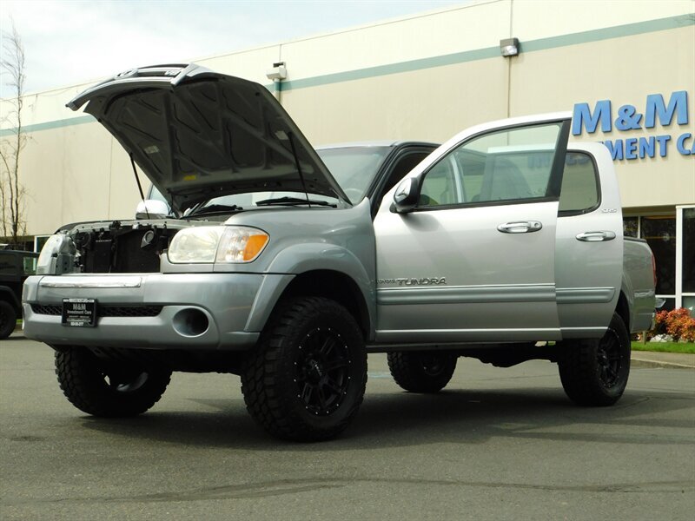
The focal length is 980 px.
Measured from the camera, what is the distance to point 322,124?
89.4 ft

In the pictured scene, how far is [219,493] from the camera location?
4.38m

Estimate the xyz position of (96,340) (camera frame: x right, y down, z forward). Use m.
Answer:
(-1.44, 0.46, 5.65)

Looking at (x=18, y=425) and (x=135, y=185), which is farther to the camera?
(x=135, y=185)

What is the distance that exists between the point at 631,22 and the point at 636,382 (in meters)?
12.4

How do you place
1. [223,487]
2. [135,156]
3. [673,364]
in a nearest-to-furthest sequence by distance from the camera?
[223,487], [135,156], [673,364]

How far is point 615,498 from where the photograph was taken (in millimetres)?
4473

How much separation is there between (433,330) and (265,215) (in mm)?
1503

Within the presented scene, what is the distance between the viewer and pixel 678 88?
20.4 metres

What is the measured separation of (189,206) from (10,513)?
11.6 feet

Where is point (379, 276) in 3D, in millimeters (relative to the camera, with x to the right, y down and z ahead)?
(208, 106, 6445)

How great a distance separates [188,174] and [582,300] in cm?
288

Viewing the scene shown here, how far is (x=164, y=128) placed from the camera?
6.52 metres

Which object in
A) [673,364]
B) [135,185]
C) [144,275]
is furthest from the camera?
[135,185]

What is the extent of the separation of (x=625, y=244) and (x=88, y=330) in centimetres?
448

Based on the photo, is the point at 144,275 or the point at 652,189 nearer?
the point at 144,275

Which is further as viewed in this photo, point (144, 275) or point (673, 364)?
point (673, 364)

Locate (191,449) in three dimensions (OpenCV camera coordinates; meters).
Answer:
(-0.88, 1.07, 5.54)

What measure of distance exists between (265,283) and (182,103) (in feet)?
4.69

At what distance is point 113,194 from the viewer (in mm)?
33344

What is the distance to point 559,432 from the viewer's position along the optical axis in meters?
6.48

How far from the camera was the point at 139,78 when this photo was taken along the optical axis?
590 centimetres

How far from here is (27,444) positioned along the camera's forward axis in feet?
18.4
